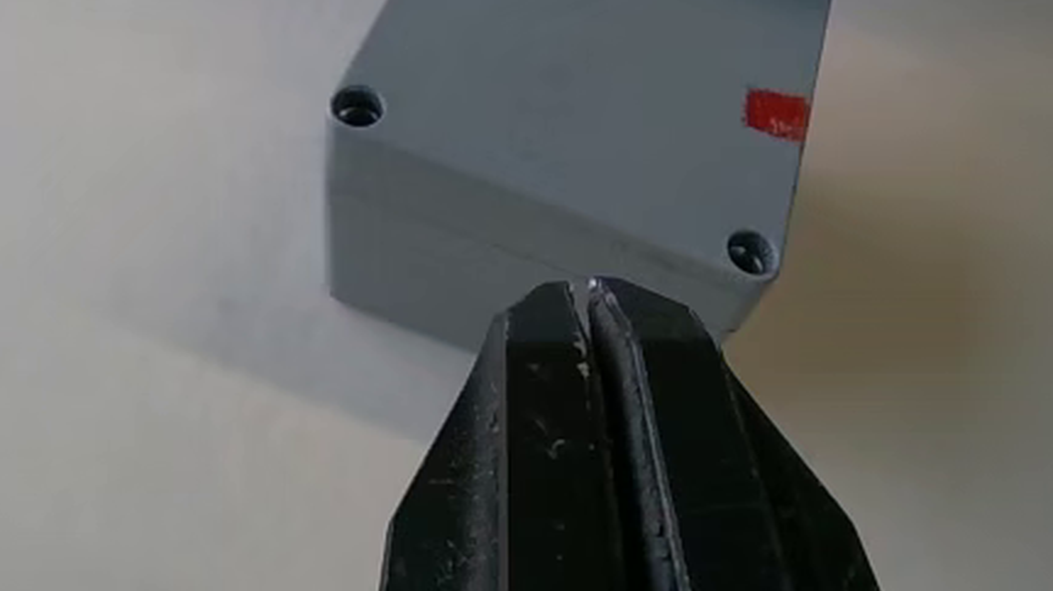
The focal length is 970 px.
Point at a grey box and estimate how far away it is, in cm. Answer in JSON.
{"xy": [575, 96], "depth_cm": 14.9}
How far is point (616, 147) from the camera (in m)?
0.146
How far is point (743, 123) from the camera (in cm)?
15.3
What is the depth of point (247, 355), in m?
0.175
